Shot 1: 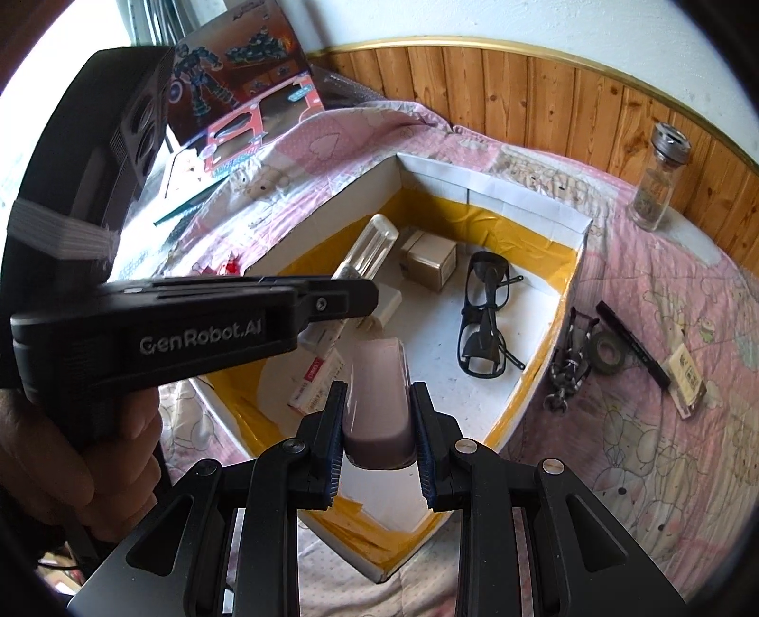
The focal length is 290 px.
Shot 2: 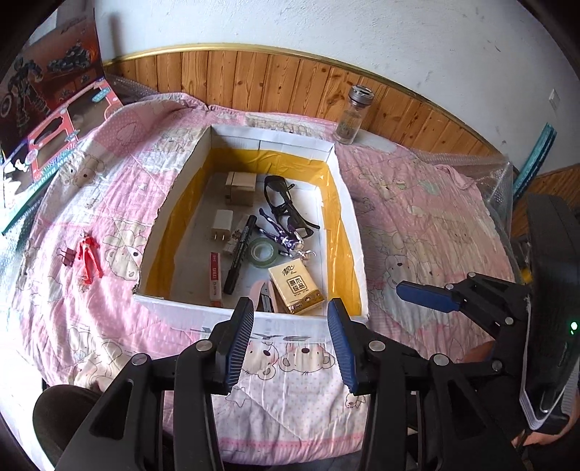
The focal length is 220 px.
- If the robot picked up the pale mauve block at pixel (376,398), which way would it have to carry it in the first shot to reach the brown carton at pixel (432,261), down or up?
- Up.
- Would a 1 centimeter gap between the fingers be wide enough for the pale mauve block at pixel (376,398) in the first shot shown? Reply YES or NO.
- NO.
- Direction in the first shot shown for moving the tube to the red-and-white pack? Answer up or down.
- Down.
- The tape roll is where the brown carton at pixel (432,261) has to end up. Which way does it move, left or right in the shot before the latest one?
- Right.
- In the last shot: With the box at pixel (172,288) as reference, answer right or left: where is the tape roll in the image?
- Right.
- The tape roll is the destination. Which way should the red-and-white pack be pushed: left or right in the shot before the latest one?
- Right.
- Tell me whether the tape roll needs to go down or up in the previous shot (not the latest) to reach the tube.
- Up.
